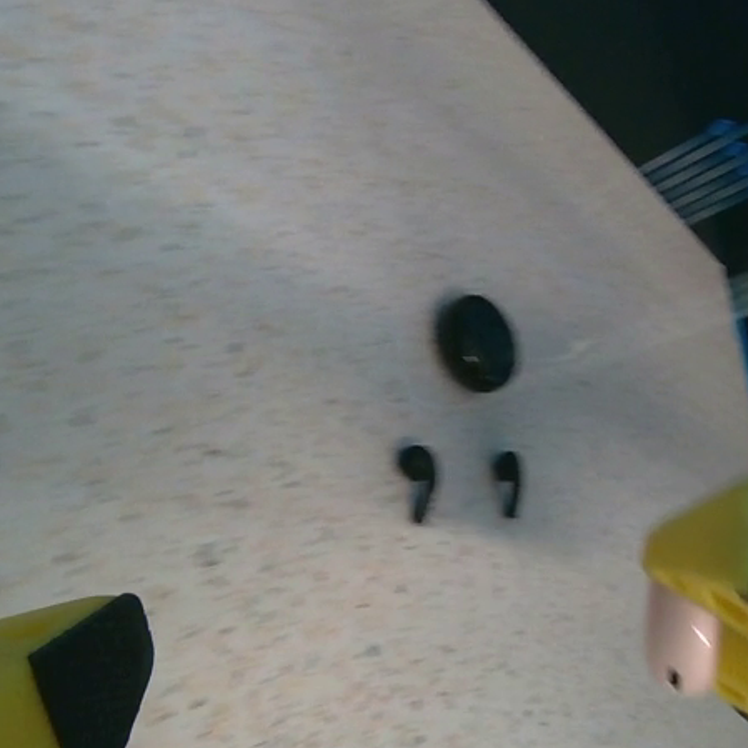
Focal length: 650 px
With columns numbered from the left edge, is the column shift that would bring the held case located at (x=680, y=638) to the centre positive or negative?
Negative
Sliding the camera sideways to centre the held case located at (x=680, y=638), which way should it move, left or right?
Right
